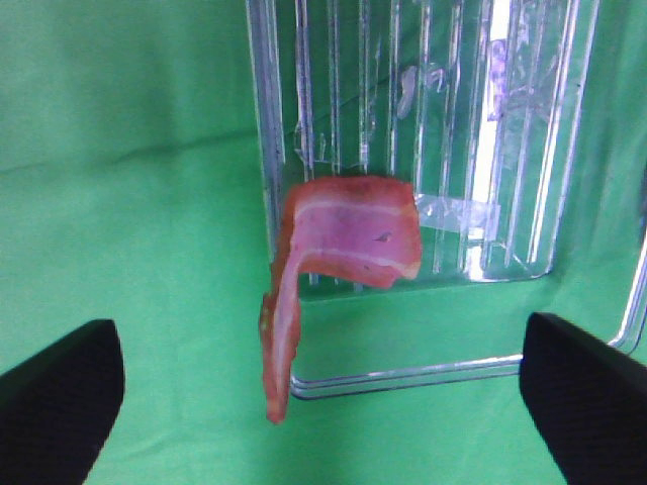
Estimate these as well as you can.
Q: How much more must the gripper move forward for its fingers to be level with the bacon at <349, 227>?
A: 8.6 cm
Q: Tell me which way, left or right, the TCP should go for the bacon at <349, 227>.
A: Right
